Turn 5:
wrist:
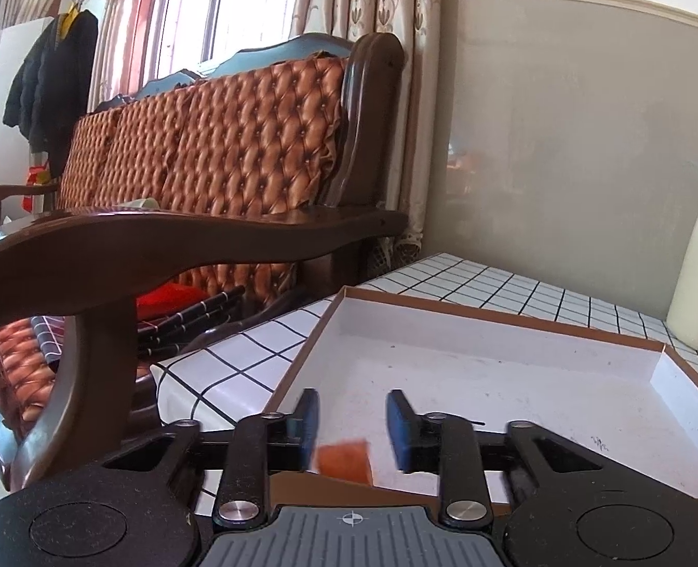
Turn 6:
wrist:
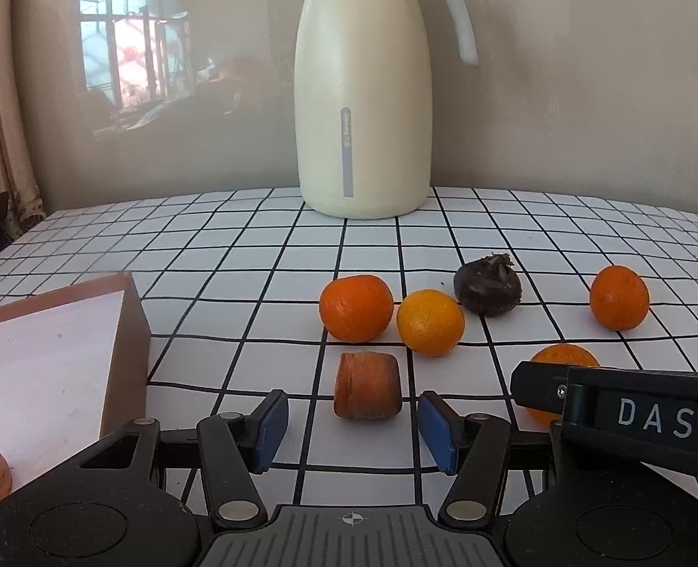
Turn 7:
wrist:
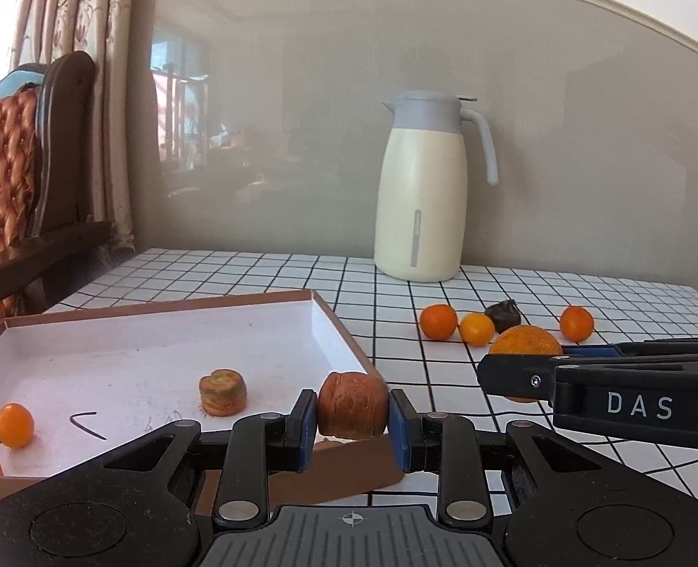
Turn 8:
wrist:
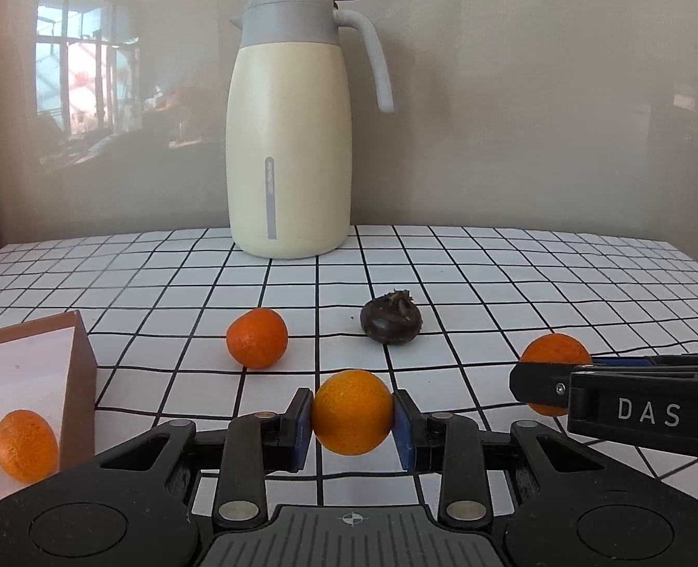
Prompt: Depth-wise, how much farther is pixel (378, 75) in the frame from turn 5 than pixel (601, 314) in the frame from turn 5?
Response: 12.2 centimeters more distance.

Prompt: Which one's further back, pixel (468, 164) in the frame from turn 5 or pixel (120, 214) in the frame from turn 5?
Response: Pixel (468, 164) in the frame from turn 5, by depth.

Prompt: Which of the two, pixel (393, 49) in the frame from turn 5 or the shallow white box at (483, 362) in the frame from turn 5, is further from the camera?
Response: Pixel (393, 49) in the frame from turn 5 is further away.

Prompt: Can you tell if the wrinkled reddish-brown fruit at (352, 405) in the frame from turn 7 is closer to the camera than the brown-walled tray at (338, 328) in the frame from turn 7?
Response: yes

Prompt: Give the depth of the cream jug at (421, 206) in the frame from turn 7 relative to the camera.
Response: About 52.0 centimeters.

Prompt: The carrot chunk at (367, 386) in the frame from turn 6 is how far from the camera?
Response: The camera is 14.8 centimeters from the carrot chunk at (367, 386) in the frame from turn 6.

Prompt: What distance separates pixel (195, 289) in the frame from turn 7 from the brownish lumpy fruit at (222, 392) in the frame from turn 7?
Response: Estimated: 27.6 centimeters.

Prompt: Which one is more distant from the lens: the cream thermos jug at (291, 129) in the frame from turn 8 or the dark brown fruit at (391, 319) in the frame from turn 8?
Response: My answer is the cream thermos jug.

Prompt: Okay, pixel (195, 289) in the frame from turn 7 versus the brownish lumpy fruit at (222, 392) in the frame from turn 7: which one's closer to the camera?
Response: Going with the brownish lumpy fruit at (222, 392) in the frame from turn 7.

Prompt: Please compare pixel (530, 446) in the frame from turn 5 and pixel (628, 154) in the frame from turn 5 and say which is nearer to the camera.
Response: Pixel (530, 446) in the frame from turn 5 is nearer the lens.

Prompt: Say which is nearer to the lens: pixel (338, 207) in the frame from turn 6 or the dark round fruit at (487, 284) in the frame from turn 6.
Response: The nearer one is the dark round fruit at (487, 284) in the frame from turn 6.

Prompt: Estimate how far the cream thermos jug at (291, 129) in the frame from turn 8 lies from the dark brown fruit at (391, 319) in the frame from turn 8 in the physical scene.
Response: Approximately 20.1 centimeters.

